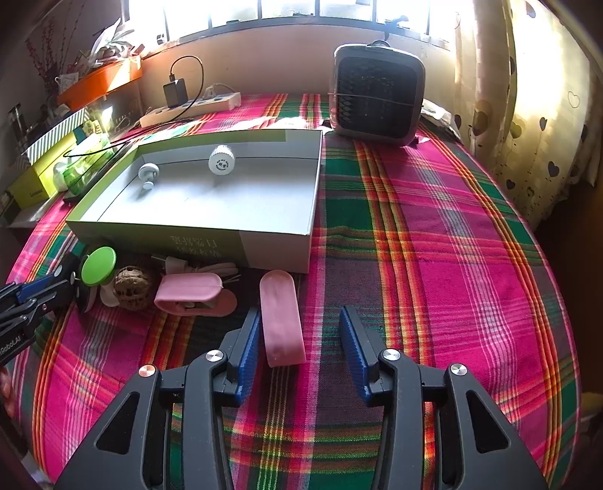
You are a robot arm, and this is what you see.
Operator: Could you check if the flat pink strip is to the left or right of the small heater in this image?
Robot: Left
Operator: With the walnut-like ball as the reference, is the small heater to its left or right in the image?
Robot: Right
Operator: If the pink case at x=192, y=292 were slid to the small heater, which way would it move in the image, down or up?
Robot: Up
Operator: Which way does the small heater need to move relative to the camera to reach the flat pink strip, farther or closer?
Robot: Closer
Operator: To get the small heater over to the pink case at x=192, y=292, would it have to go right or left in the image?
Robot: Left
